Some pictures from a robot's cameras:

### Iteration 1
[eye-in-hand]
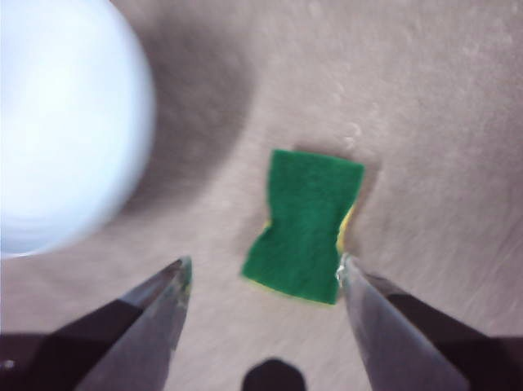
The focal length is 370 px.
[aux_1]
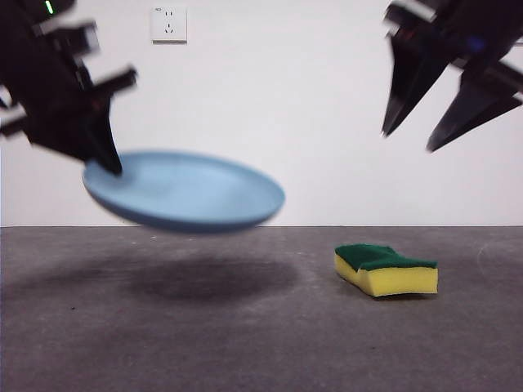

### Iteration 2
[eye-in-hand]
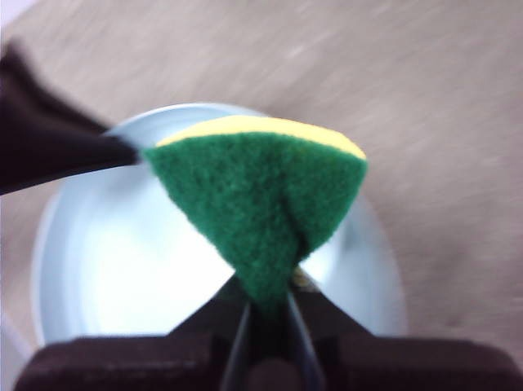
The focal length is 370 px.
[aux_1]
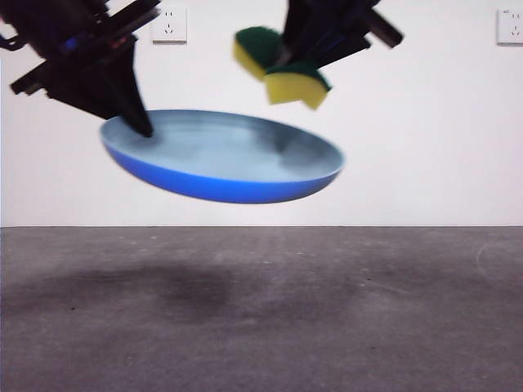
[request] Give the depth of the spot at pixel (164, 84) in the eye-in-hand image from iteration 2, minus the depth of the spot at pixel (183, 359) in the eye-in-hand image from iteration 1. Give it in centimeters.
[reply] 18.6 cm.
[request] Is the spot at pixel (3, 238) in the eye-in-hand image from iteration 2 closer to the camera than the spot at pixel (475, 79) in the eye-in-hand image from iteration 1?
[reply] No.
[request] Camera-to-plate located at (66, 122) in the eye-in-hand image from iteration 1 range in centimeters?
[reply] 33.1 cm.
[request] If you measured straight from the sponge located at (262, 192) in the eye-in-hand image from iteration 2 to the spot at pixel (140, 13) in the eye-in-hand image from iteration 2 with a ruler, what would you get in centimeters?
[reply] 55.6 cm.
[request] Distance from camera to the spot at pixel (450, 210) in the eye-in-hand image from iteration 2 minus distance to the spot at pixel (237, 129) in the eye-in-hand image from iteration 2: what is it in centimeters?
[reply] 23.5 cm.
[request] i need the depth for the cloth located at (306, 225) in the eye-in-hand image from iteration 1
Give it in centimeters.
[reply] 24.7 cm.
